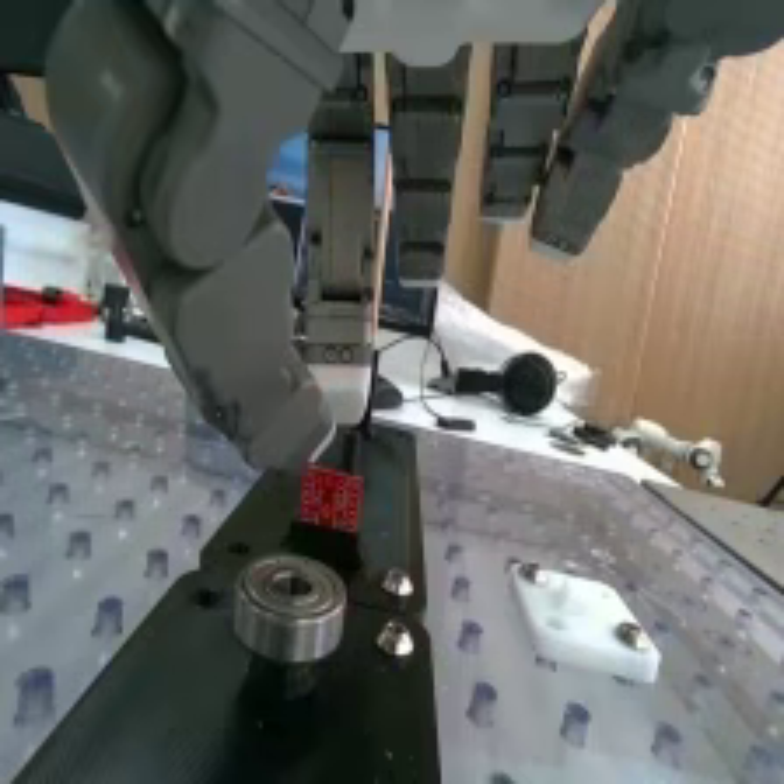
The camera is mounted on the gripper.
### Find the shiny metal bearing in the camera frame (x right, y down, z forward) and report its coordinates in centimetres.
(-2.2, 3.3, 9.6)

